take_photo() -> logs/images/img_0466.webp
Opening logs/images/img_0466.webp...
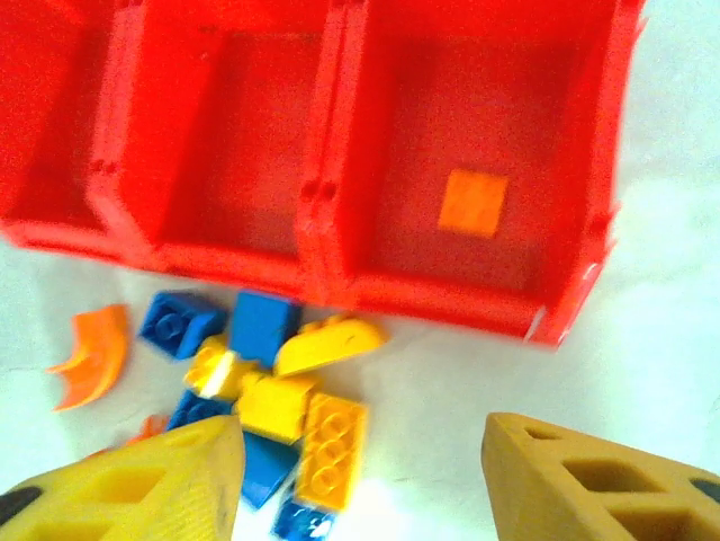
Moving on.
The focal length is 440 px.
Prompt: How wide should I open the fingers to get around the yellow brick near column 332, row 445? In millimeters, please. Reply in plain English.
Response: About 36 mm across.

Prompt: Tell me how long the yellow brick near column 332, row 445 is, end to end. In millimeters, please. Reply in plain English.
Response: Maybe 64 mm.

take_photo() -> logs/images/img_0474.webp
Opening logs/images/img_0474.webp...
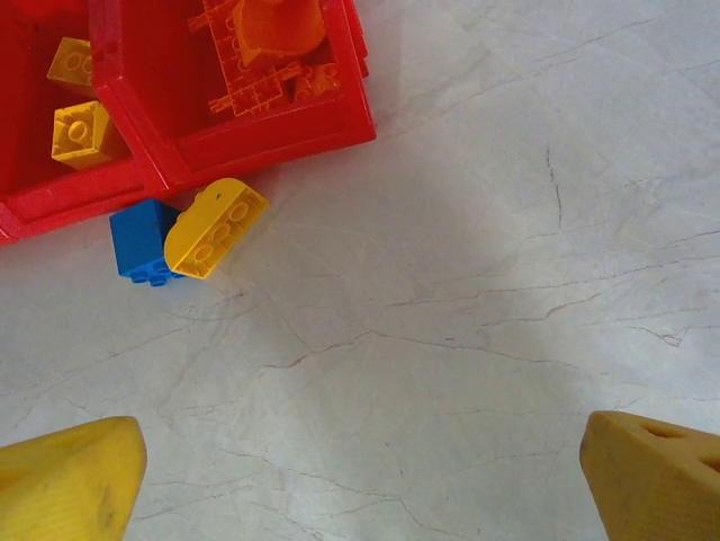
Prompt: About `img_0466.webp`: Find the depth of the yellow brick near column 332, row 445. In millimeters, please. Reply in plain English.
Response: Roughly 257 mm.

